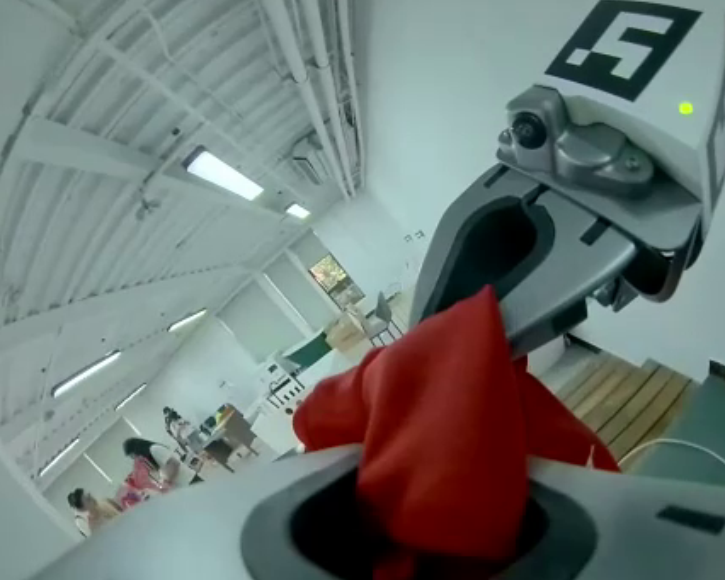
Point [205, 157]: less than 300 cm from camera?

yes

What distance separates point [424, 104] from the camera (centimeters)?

138.2 cm

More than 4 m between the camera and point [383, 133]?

no

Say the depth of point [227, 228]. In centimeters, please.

342.5 cm

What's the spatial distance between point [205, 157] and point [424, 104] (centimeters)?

141.3 cm

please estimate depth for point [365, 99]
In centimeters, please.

208.4 cm

